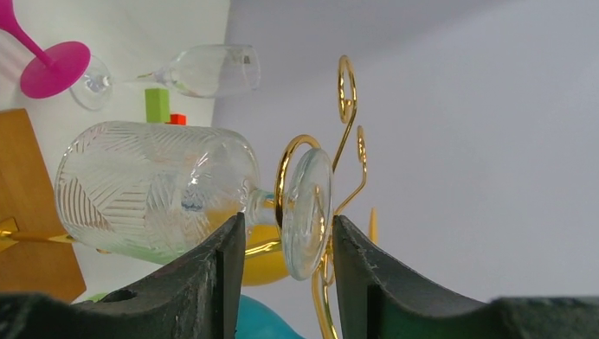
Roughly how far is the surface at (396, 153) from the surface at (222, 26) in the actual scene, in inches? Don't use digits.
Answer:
eighteen inches
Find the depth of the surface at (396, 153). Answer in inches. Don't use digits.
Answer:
twenty-seven inches
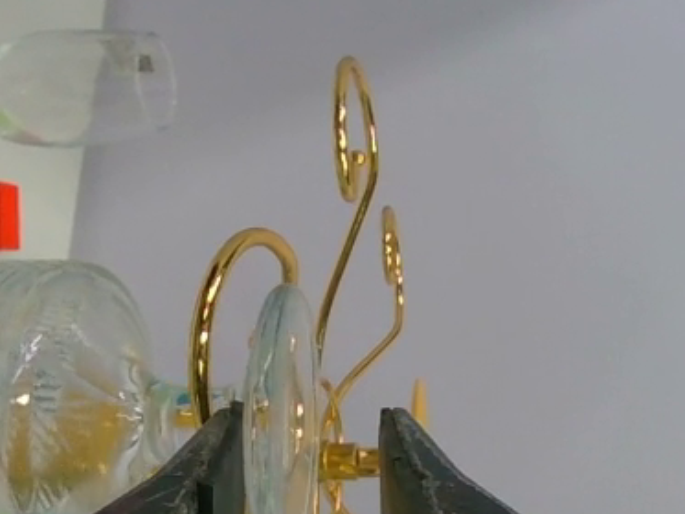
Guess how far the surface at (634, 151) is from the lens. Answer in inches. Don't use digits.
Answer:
twenty-seven inches
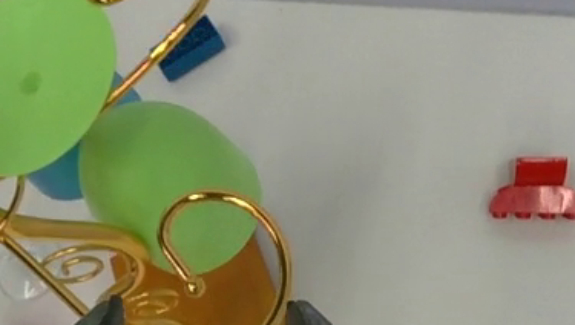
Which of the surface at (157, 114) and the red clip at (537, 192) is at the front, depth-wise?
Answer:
the surface at (157, 114)
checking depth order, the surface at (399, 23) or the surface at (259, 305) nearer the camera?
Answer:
the surface at (259, 305)
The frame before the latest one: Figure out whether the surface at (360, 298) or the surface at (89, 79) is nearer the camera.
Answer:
the surface at (89, 79)
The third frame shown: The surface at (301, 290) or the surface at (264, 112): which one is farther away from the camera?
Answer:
the surface at (264, 112)
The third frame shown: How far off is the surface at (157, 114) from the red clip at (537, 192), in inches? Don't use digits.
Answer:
eleven inches
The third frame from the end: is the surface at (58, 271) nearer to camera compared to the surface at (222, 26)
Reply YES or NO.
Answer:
YES
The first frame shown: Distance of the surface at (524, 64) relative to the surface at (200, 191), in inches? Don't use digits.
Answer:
twenty-eight inches
